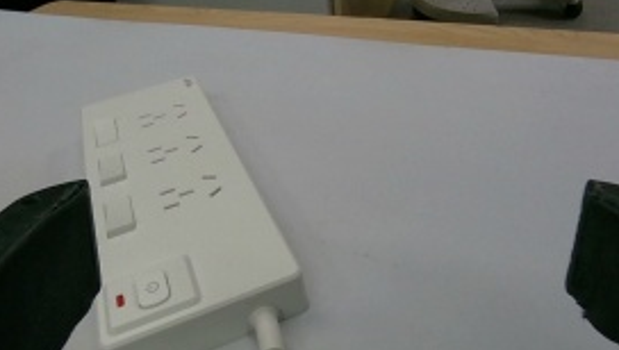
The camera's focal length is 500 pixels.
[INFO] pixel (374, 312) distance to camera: 217 mm
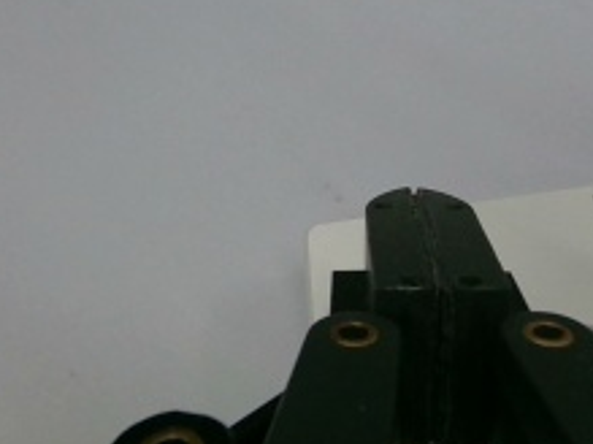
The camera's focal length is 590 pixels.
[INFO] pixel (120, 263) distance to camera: 191 mm
